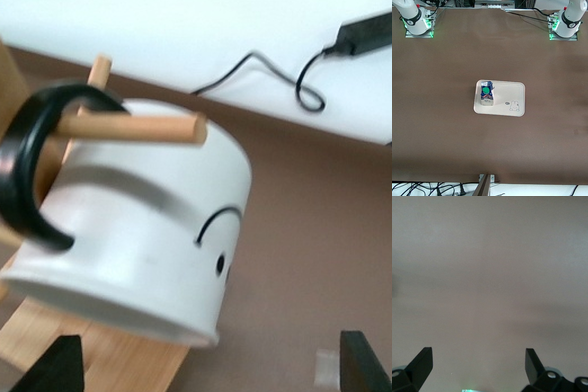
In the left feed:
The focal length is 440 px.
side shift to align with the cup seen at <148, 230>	2.3cm to the left
